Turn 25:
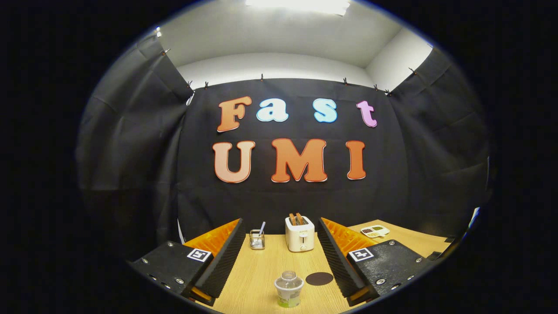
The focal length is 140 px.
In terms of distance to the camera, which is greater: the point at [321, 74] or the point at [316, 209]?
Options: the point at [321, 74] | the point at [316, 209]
the point at [321, 74]
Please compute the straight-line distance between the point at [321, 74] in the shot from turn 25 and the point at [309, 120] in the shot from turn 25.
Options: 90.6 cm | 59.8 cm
90.6 cm
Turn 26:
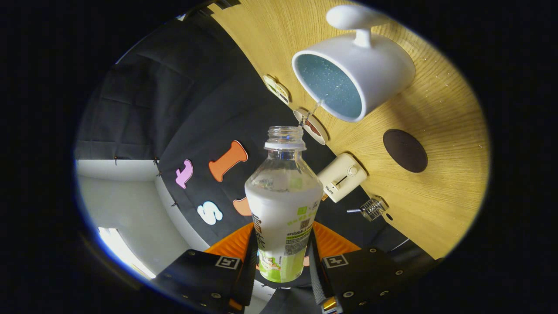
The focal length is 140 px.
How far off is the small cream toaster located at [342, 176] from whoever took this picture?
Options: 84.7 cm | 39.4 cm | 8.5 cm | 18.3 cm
39.4 cm
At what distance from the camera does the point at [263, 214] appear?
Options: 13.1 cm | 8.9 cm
8.9 cm
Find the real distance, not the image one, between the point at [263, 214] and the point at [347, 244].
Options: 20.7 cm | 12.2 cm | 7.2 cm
7.2 cm
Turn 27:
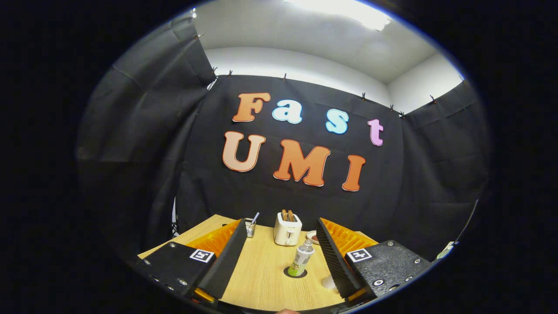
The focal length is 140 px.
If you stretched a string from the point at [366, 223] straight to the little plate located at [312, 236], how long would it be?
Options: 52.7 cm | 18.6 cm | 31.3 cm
52.7 cm
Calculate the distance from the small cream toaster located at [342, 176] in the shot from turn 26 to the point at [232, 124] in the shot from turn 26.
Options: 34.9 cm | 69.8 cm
69.8 cm
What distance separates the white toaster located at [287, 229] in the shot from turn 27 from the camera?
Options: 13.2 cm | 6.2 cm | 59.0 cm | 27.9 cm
59.0 cm
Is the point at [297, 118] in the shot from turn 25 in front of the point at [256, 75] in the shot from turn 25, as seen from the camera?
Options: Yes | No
Yes
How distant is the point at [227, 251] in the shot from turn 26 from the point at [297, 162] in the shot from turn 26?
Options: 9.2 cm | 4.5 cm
9.2 cm
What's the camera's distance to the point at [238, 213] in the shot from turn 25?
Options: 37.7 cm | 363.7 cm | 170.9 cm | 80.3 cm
80.3 cm
